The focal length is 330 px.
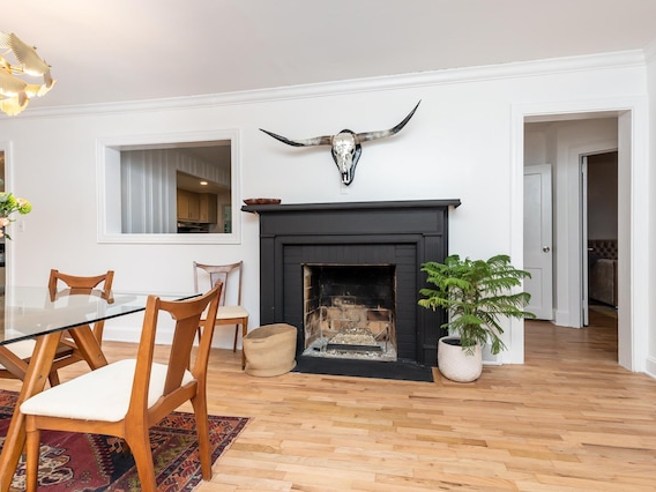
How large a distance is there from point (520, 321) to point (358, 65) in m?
2.55

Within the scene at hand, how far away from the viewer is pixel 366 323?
318 cm

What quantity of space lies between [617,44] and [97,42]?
12.6 ft

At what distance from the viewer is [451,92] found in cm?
289

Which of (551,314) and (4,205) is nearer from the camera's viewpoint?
(4,205)

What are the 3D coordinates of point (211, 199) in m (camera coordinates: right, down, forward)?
(-2.51, -1.01, 7.32)

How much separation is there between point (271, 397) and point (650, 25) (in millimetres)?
3611

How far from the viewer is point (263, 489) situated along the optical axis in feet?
4.58

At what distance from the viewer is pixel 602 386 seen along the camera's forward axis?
2.33 m

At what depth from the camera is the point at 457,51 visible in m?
2.56

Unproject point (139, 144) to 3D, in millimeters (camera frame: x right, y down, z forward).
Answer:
(-2002, -1074, 3613)

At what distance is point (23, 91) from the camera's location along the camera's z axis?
176cm

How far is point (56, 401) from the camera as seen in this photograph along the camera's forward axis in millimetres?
1188

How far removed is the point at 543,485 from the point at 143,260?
368cm

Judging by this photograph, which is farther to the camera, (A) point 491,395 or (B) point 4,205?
(A) point 491,395

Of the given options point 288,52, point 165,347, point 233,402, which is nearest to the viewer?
point 233,402

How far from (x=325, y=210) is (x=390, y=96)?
1215 millimetres

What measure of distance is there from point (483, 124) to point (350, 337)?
2257mm

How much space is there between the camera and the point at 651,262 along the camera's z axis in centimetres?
253

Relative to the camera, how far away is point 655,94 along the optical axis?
2.47 metres

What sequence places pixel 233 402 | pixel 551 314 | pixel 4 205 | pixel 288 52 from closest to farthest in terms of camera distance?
pixel 4 205
pixel 233 402
pixel 288 52
pixel 551 314

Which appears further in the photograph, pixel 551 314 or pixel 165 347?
pixel 551 314

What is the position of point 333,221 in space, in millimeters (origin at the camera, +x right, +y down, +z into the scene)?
(47, -210, 2826)
